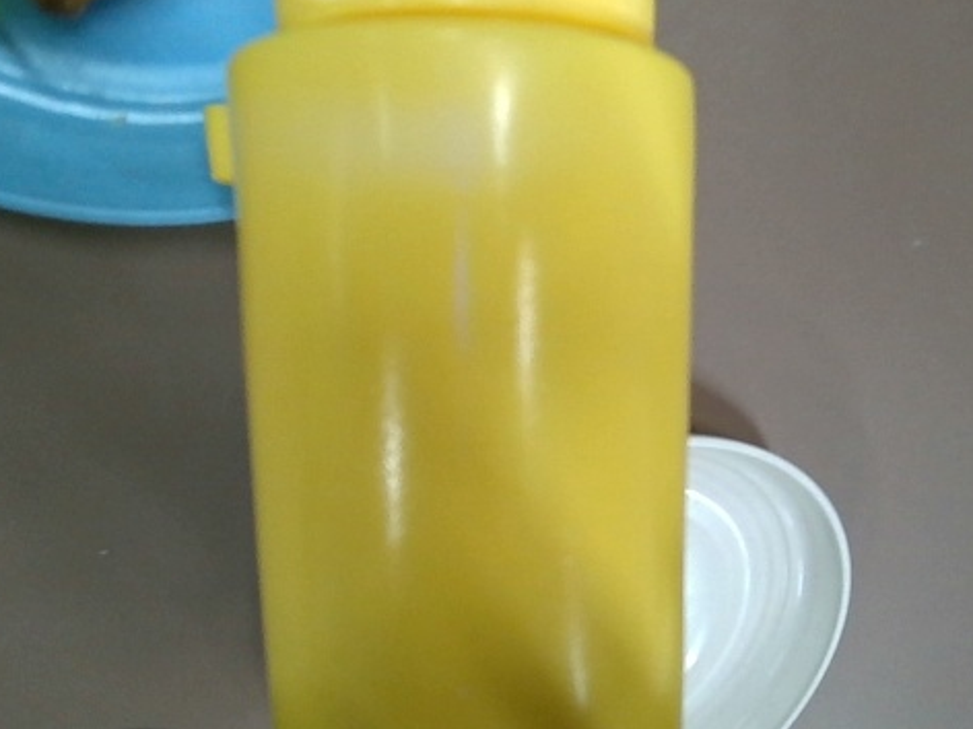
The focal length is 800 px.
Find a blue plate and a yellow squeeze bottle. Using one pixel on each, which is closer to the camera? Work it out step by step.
Blue plate: pixel (69, 118), depth ~ 17.1 cm
Yellow squeeze bottle: pixel (458, 118), depth ~ 7.1 cm
Compare the depths: 7.1 < 17.1
Closer: yellow squeeze bottle
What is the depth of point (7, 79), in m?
0.17
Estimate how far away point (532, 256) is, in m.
0.07
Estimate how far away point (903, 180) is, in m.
0.28
